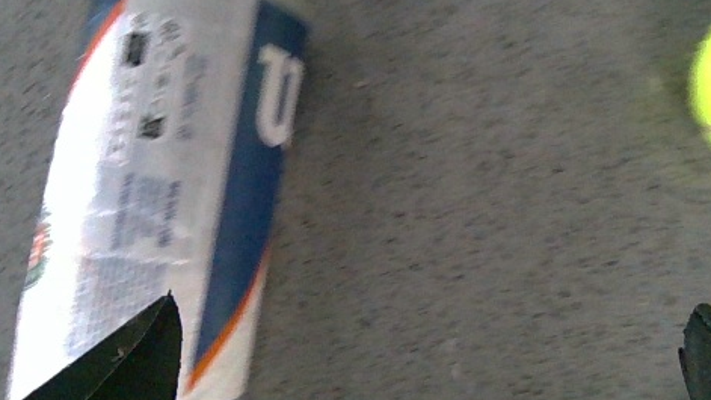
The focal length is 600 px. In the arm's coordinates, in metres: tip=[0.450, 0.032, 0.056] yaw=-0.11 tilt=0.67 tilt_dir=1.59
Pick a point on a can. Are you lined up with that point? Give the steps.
Can: at (177, 129)
Where the gripper would land if it went straight down: (425, 289)
Gap right in the picture ≈ -0.074 m
Gap up in the picture ≈ 0.049 m
Picture right, in the arm's axes = (cos(yaw), sin(yaw)) = (cos(-0.11), sin(-0.11)) = (0.994, -0.110)
Picture up, in the arm's axes = (-sin(yaw), cos(yaw)) = (0.110, 0.994)
Move = gap right × picture right + gap up × picture up = -0.074 × (0.994, -0.110) + 0.049 × (0.110, 0.994) = (-0.068, 0.057) m
Goal = tip + move = (0.450, 0.032) + (-0.068, 0.057) = (0.382, 0.089) m
Length of the move = √((-0.068)² + 0.057²) = 0.089 m
Lined up (within 0.02 m)? 0.089 ≥ 0.02, so no
